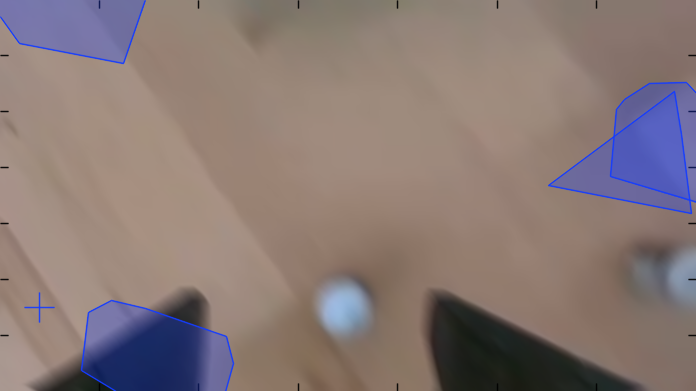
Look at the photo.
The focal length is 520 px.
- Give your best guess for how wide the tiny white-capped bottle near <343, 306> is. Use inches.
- 0.7 inches
